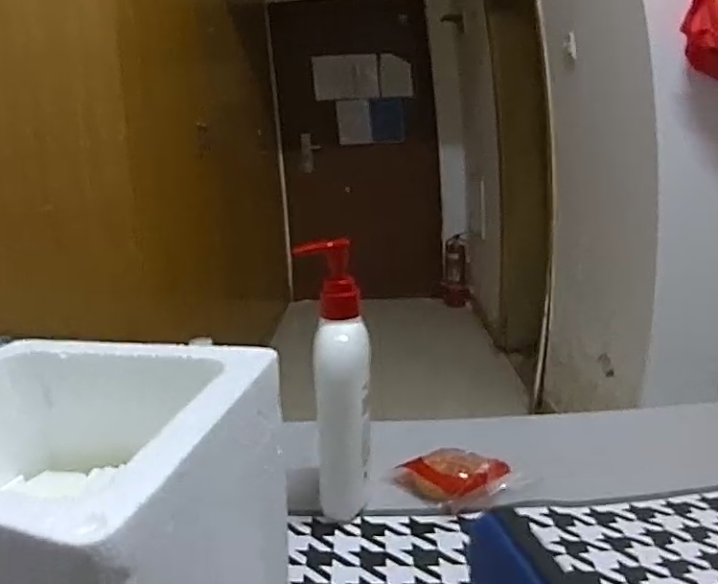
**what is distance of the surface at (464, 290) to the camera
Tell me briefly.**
The surface at (464, 290) sits 379 centimetres from the camera.

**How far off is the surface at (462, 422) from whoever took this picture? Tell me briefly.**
The range from the camera to the surface at (462, 422) is 56 centimetres.

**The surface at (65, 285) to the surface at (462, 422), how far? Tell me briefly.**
The Euclidean distance from the surface at (65, 285) to the surface at (462, 422) measures 124 centimetres.

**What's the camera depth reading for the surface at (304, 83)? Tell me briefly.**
The z-distance from the camera to the surface at (304, 83) is 373 centimetres.

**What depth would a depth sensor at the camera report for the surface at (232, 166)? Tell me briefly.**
The surface at (232, 166) is at a depth of 248 centimetres.

